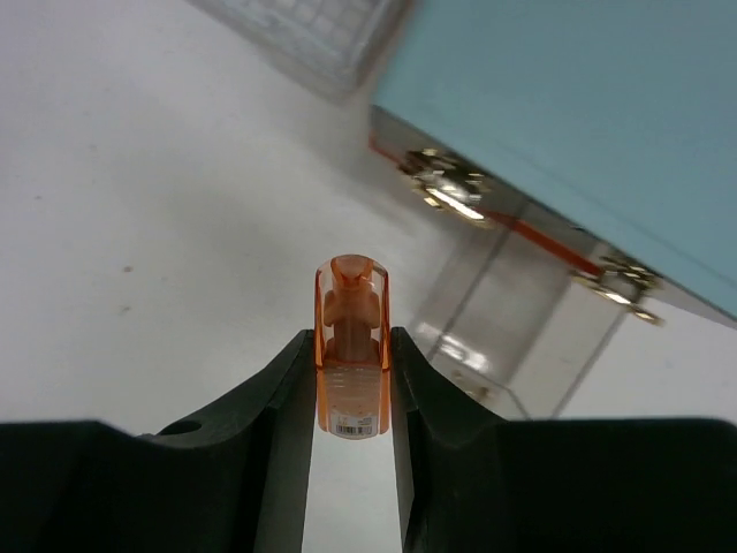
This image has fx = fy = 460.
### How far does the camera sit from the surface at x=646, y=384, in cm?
30.9

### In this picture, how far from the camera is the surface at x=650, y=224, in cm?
14.5

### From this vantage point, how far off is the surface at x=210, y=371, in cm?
30.8

